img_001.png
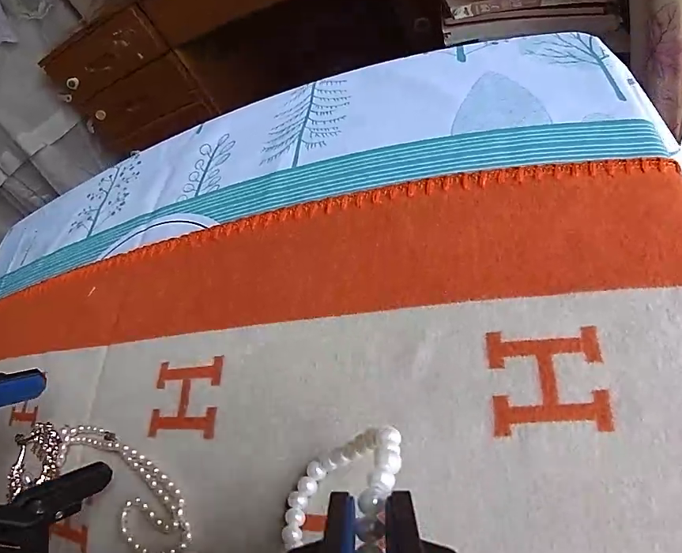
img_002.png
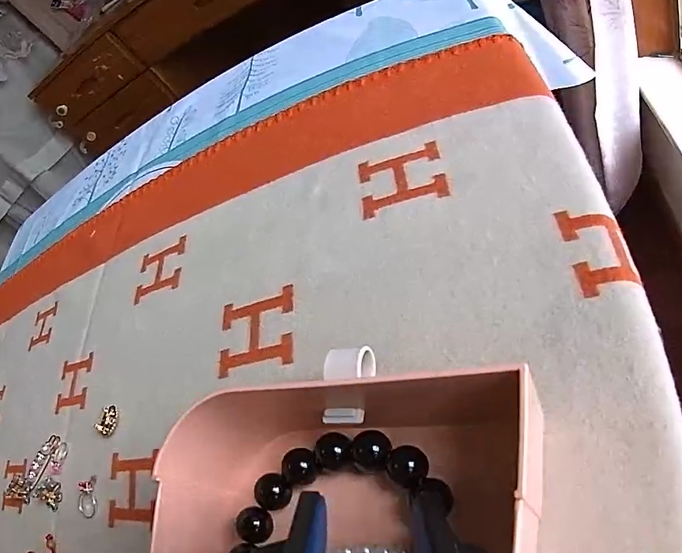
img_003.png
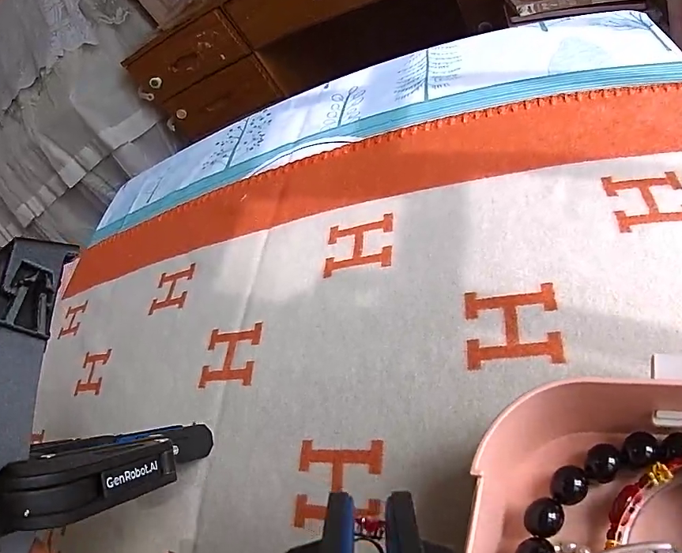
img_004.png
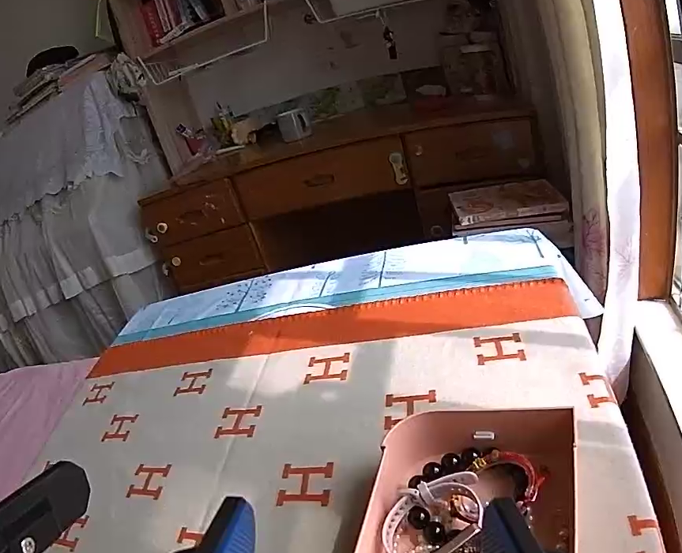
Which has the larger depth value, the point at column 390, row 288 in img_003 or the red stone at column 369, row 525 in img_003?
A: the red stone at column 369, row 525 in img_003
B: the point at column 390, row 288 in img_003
B

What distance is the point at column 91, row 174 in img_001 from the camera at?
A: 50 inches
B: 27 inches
A

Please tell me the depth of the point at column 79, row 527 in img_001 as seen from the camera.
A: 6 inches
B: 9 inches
B

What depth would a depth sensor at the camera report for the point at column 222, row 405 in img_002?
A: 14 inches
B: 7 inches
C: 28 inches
B

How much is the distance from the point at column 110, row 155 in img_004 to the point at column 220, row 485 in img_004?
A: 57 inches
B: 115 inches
A

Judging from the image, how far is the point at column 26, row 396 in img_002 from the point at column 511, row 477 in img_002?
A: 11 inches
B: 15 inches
B

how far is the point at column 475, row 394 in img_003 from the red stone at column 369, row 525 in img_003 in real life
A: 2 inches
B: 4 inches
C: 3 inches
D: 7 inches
C

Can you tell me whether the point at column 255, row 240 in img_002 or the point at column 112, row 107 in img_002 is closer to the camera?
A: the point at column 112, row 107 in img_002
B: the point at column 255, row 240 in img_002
B

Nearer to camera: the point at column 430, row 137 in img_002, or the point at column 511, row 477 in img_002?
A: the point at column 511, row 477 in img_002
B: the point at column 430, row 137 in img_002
A

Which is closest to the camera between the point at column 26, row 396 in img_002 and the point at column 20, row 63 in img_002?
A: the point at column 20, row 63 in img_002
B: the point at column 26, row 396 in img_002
B

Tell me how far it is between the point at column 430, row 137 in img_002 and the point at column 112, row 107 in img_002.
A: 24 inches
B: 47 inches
B

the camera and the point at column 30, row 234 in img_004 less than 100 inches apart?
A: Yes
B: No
A

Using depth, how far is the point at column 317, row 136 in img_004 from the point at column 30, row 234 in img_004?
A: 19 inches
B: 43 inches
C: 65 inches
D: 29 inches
B

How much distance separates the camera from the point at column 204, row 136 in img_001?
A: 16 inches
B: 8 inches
A

